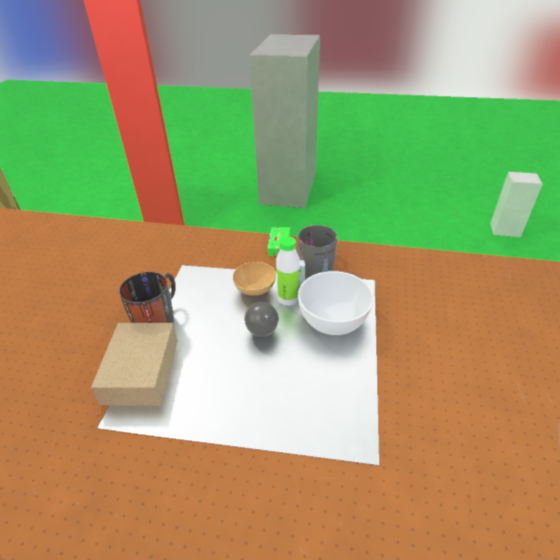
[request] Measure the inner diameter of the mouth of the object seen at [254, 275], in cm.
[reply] 9.1 centimetres.
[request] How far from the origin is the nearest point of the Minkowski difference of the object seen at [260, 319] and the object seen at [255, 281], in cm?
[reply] 4.7 centimetres.
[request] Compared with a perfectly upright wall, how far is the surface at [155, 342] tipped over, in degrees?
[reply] 90°.
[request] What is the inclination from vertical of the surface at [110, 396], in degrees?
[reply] 0°.
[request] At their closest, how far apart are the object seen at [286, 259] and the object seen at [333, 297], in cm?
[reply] 1.1 centimetres.
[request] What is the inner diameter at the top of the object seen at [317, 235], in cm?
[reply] 8.3 centimetres.
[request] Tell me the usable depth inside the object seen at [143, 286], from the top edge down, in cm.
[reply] 9.3 centimetres.
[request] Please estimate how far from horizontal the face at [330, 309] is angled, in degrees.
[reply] 0°.
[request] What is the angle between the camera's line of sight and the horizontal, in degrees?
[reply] 40°.
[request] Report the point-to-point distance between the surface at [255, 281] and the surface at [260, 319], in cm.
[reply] 18.0 centimetres.
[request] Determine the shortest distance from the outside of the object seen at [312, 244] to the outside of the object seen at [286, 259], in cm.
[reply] 5.4 centimetres.
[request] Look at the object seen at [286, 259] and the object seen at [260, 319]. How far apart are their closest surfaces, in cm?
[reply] 5.3 centimetres.
